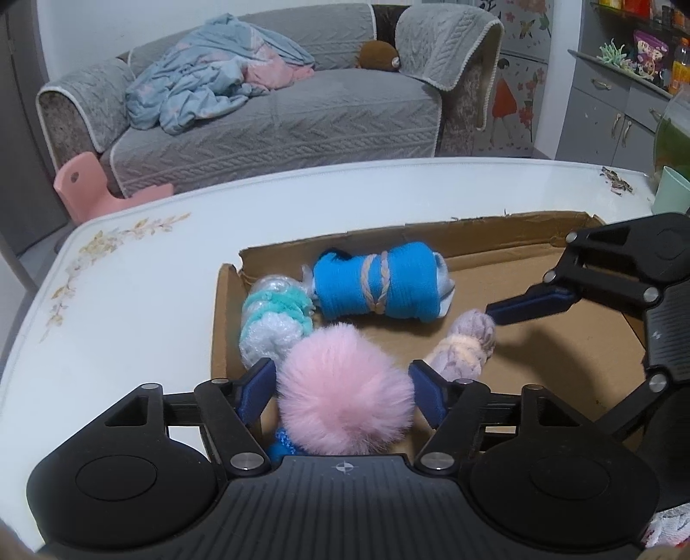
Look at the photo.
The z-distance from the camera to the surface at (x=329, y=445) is 13.4cm.
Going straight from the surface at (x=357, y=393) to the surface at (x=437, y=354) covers 6.1cm.
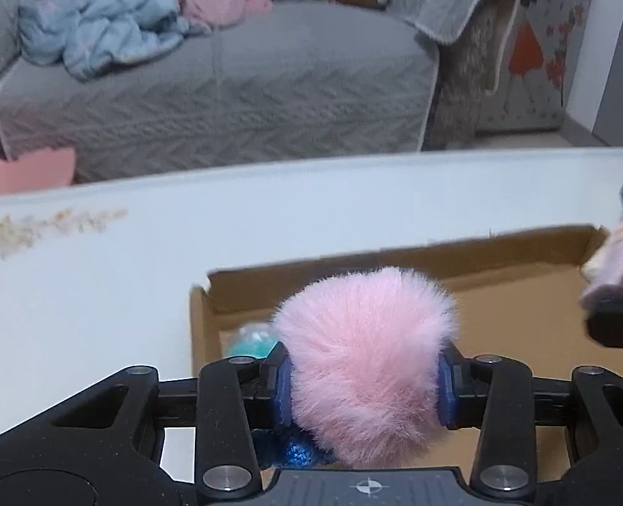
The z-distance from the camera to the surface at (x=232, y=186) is 45.9cm.
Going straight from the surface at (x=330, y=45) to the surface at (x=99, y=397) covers 114.3cm.
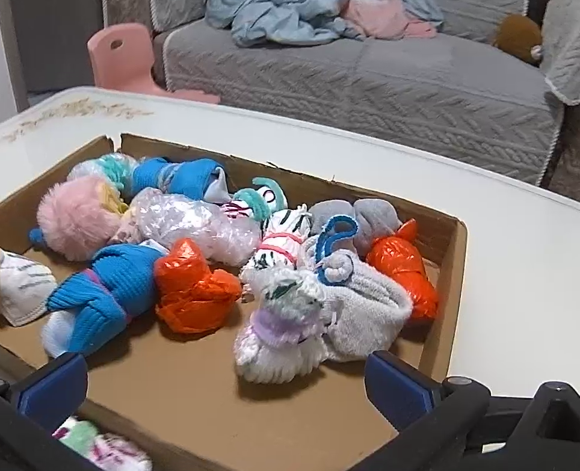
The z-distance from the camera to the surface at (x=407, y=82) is 107.8cm.
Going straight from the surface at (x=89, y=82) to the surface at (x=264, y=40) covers 132.5cm.
